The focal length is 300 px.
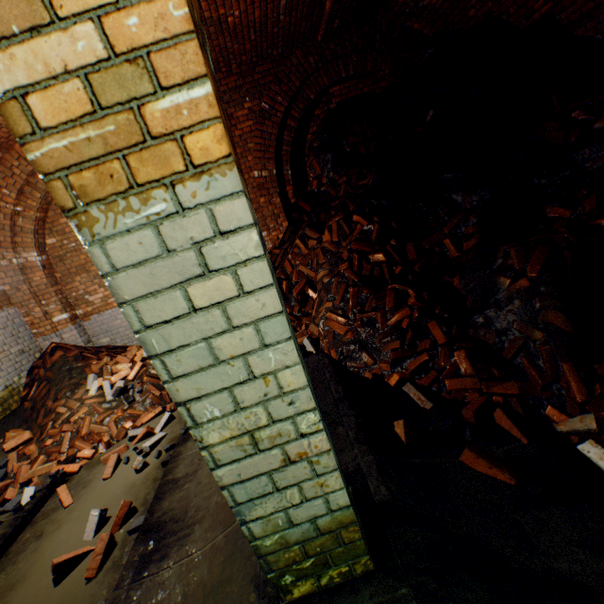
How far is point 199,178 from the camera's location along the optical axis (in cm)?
82

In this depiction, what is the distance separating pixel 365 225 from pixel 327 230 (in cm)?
66

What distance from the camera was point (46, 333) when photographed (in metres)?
5.88

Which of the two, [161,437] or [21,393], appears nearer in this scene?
[161,437]

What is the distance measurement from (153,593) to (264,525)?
1677mm

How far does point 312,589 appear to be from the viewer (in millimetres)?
1271

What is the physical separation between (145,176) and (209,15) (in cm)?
455

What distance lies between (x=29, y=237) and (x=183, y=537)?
6015mm

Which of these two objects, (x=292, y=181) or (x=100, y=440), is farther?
(x=292, y=181)

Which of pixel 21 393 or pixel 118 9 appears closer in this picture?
pixel 118 9

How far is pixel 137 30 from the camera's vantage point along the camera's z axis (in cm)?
71

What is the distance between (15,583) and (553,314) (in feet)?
16.8

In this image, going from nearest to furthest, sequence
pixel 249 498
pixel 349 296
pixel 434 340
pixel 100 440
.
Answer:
pixel 249 498 → pixel 434 340 → pixel 349 296 → pixel 100 440

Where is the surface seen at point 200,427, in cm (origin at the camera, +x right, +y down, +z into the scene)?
(-34, 43, 102)

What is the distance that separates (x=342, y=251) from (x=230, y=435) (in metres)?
3.77

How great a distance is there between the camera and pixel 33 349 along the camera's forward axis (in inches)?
228

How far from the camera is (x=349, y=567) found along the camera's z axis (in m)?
1.26

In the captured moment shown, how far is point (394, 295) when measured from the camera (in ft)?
11.7

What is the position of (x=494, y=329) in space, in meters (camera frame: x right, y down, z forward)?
(1.81, 0.26, 2.83)

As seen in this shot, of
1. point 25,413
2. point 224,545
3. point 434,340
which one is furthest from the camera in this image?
point 25,413

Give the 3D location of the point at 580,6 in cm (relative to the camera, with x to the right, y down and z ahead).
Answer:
(331, -351, 359)

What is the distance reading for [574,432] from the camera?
7.38ft

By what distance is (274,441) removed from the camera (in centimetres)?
107
